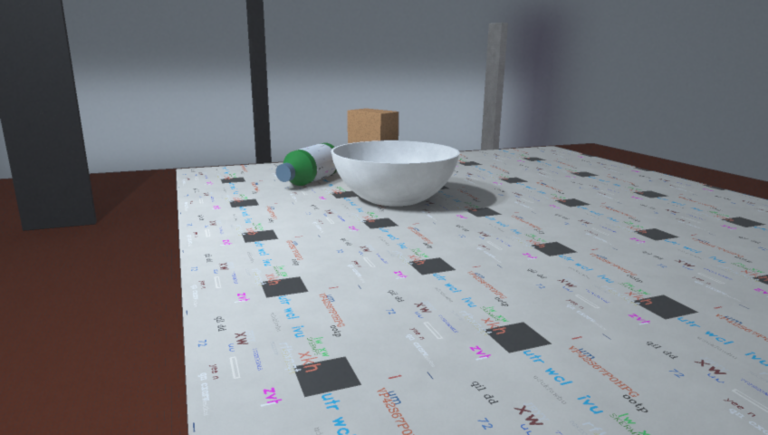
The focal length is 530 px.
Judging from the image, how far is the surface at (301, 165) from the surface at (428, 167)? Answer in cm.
~25 cm
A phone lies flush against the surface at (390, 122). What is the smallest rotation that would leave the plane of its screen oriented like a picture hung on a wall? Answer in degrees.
~0 deg
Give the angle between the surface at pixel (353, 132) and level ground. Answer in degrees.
~90 deg
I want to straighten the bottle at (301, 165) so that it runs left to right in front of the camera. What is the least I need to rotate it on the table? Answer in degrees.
~65 deg
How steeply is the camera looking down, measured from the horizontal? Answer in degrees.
~17 deg
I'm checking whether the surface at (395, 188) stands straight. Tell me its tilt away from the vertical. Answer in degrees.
~32 deg
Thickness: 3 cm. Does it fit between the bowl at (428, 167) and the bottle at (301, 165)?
yes
